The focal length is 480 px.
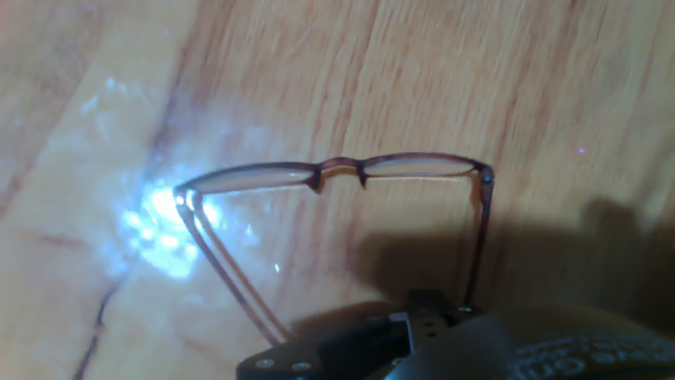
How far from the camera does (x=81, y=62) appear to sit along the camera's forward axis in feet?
0.677

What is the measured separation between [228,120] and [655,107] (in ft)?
0.700

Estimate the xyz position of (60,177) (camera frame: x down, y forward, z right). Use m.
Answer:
(-0.006, 0.201, -0.119)

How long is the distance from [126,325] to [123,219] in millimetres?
45

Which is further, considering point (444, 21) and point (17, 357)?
point (444, 21)

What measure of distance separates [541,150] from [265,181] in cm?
13.4

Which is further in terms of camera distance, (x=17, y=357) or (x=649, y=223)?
(x=649, y=223)

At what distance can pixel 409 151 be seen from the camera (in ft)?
0.734

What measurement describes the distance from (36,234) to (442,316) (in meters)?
0.169

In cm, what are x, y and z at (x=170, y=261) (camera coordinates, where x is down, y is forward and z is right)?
(3.0, 20.5, -7.4)

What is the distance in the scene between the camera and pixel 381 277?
21.8 cm

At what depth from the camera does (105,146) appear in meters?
0.205

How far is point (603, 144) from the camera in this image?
0.783 ft

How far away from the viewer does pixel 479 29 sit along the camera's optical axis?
23.4 centimetres

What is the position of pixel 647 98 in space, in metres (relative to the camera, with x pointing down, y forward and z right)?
(-0.048, 0.244, 0.154)

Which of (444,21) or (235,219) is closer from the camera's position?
(235,219)

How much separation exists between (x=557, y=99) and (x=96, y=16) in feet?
0.713

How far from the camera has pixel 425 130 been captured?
226mm

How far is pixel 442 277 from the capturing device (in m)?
0.222

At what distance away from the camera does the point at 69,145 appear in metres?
0.203

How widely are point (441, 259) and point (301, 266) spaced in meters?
0.065
